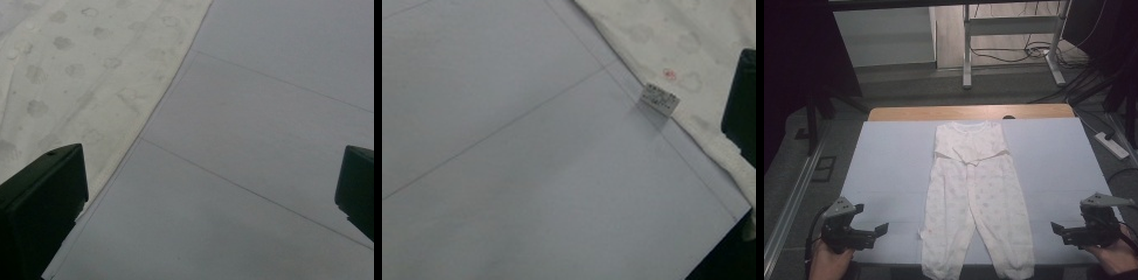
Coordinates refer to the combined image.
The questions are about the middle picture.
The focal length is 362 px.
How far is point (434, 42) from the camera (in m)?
0.21
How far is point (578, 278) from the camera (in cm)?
15.9
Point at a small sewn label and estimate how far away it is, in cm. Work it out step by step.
Position in the image: (660, 99)
Edges: (641, 90), (675, 108)
Apparent size = sqrt((675 - 641)^2 + (108 - 90)^2) = 38 px
True size: about 2.0 cm
Distance = focal length * true size / apparent size = 362 * 2.0 / 38 = 19.1 cm
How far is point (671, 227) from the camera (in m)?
0.18
